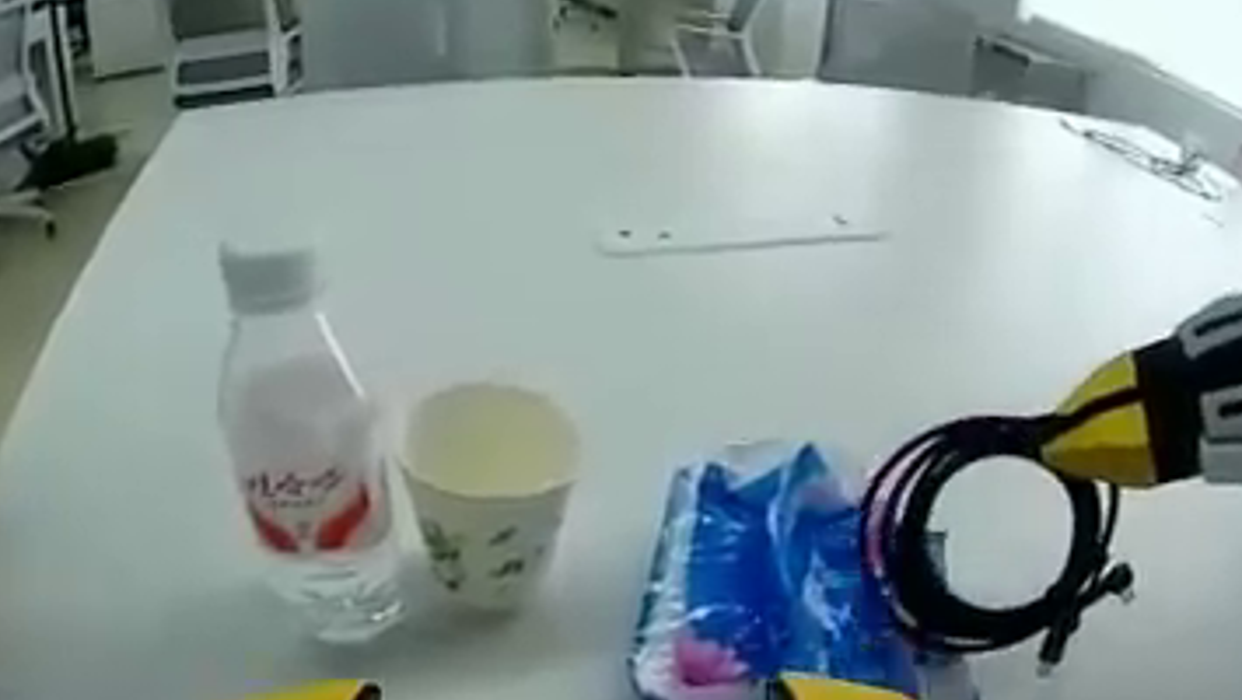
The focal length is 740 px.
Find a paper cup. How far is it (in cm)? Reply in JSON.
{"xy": [495, 449], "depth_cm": 31.2}
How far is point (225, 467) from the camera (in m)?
0.368
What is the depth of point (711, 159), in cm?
81.6
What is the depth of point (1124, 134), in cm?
141.0
